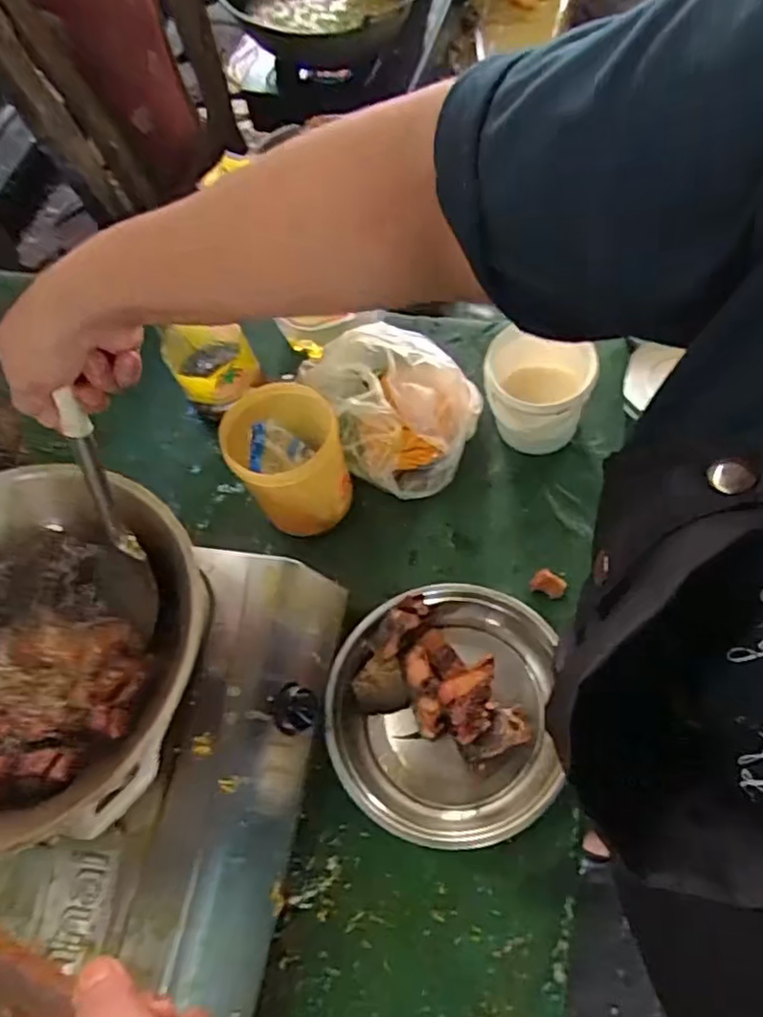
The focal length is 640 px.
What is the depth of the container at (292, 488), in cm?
74.7
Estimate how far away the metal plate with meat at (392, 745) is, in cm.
66.4
